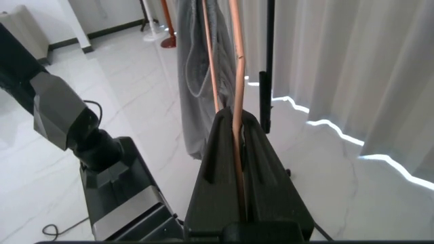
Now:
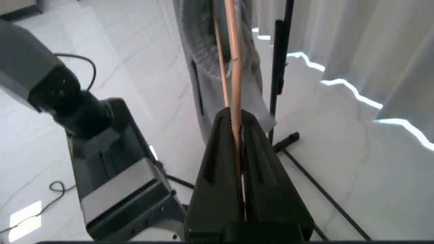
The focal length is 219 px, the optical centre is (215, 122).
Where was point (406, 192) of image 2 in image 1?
[397, 225]
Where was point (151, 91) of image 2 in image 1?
[149, 134]
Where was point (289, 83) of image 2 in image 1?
[278, 124]
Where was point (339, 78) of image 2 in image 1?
[323, 119]
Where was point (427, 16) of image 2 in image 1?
[385, 67]
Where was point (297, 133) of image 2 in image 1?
[288, 170]
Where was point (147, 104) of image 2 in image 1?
[145, 145]
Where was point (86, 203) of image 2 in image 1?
[97, 228]
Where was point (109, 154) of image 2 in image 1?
[119, 183]
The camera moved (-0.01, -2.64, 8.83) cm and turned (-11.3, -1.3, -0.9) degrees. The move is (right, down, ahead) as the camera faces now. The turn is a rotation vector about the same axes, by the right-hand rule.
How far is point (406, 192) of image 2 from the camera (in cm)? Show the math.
Match in image 1: (397, 225)
Lens distortion: too large to triangulate
Depth ≈ 97.4 cm
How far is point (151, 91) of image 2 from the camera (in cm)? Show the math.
Match in image 1: (149, 134)
Lens distortion: small
With the camera's turn undone = (149, 134) rotated by (11.3, 1.3, 0.9) degrees = (154, 90)
Disparity in x = 154 - 151 = 3 px, too small to triangulate
Depth ≈ 165.0 cm
